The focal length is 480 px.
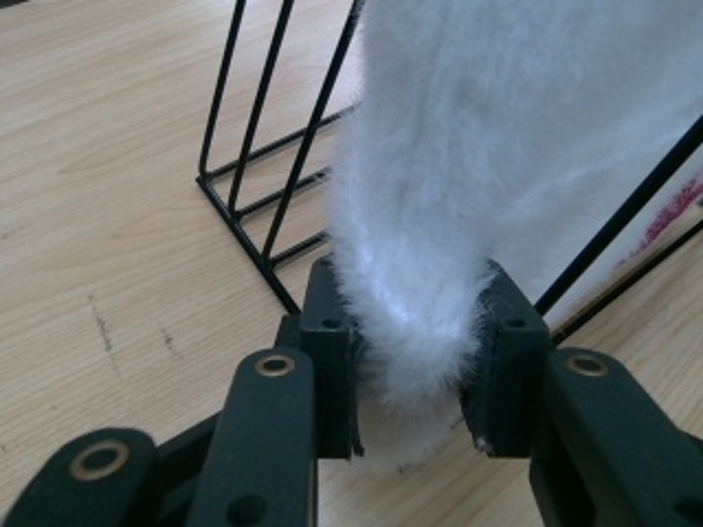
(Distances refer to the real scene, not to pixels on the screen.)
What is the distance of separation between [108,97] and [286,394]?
27.1cm

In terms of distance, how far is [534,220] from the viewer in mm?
96

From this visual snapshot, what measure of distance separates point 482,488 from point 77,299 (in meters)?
0.17

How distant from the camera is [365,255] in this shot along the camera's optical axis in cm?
8.0

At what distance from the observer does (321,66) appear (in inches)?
11.25

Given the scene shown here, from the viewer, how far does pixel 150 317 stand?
0.636 ft

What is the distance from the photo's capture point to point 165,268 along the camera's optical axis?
0.21 meters

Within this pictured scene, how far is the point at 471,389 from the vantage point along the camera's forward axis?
0.08 meters

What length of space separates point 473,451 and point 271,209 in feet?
0.44

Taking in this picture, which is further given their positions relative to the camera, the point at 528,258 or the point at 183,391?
the point at 183,391

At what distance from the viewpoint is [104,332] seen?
7.49 inches

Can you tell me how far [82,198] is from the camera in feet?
0.75

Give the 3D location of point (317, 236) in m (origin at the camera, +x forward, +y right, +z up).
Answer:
(0.214, -0.015, 0.012)

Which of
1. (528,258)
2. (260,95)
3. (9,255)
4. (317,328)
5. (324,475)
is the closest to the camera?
(317,328)

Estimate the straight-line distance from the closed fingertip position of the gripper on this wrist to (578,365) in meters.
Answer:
0.05

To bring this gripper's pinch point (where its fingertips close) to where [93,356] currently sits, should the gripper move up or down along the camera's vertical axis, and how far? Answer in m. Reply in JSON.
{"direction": "down", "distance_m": 0.029}

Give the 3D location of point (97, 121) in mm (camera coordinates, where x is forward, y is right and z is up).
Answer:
(260, -139, 78)

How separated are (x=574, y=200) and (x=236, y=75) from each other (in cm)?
23.8

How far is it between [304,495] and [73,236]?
0.693 ft

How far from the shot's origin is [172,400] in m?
0.17

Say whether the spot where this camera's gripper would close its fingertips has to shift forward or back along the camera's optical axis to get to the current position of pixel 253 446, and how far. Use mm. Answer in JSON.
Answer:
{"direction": "back", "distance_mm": 60}

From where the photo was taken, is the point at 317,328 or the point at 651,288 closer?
the point at 317,328

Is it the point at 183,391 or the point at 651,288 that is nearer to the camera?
the point at 183,391

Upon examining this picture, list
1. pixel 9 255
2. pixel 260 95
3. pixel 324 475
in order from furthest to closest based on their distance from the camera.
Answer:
pixel 9 255 → pixel 260 95 → pixel 324 475

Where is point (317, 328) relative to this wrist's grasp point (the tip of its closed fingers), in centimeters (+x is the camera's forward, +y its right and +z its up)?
(-3.8, -1.5, -0.3)

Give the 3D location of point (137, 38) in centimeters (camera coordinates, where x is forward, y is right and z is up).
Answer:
(30.5, -13.8, 14.5)

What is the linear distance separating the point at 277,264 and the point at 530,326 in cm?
14.7
